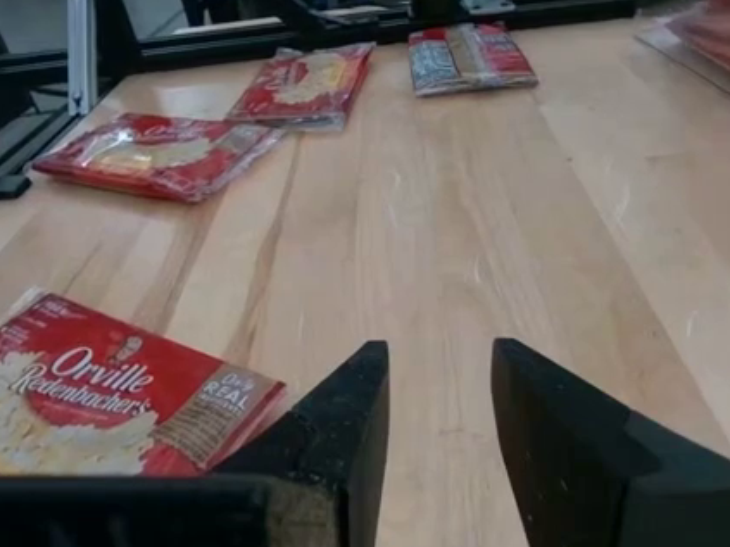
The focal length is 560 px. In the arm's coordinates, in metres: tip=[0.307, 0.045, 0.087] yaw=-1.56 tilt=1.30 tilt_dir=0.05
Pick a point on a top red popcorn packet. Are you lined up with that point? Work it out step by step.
Top red popcorn packet: pixel (76, 397)
Where the gripper would land if lowered straight down: below the image
Offset right in the image ≈ -0.150 m
Offset up in the image ≈ 0.076 m
Image right, in the arm's axes = (cos(yaw), sin(yaw)) = (cos(-1.56), sin(-1.56)) = (0.011, -1.000)
Image up, in the arm's axes = (-sin(yaw), cos(yaw)) = (1.000, 0.011)
Move = offset right · image right + offset up · image up = -0.150 · (0.011, -1.000) + 0.076 · (1.000, 0.011) = (0.074, 0.151) m
New position = tip + move = (0.307, 0.045) + (0.074, 0.151) = (0.381, 0.196) m
Length of the move = √(0.074² + 0.151²) = 0.168 m
Lined up (within 0.02 m)? 0.168 ≥ 0.02, so no
